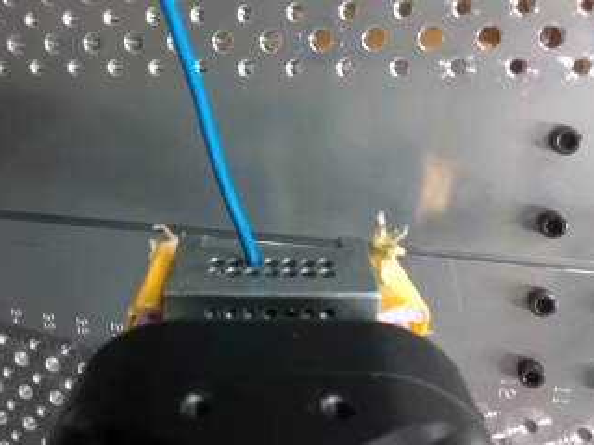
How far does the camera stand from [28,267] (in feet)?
0.910

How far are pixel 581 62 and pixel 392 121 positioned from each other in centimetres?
6.6

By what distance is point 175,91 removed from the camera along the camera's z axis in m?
0.235

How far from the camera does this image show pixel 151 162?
246mm

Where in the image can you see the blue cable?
(210,139)

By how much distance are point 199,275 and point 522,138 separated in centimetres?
14.4

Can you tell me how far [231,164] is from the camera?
0.778 feet

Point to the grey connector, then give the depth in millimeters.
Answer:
(268, 277), 115 millimeters

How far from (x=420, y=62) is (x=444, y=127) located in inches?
1.01

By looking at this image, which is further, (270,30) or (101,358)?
(270,30)

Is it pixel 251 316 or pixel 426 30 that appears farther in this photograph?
pixel 426 30

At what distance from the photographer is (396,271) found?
0.420ft

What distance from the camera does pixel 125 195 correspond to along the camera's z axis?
0.832 ft

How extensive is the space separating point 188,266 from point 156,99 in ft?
0.462

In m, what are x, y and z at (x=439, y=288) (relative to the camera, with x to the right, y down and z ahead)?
(0.057, 0.027, 0.228)

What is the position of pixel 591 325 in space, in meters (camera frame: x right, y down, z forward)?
(0.111, 0.039, 0.217)

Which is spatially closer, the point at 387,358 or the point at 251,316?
the point at 387,358

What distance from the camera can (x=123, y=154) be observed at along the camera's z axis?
0.815 ft

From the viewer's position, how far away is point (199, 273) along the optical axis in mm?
115
